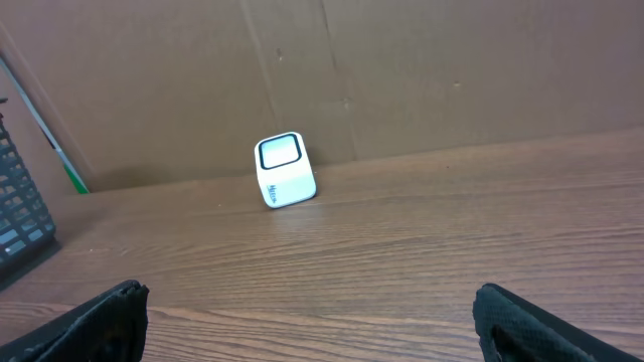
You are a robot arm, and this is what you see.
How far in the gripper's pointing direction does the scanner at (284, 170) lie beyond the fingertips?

Around 16.5 in to go.

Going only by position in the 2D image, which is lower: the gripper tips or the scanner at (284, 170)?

The gripper tips are lower in the 2D image.

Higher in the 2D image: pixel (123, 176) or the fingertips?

In the 2D image, pixel (123, 176) appears higher than the fingertips.

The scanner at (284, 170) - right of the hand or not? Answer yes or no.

No

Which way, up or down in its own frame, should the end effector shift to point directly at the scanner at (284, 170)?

Shift down.

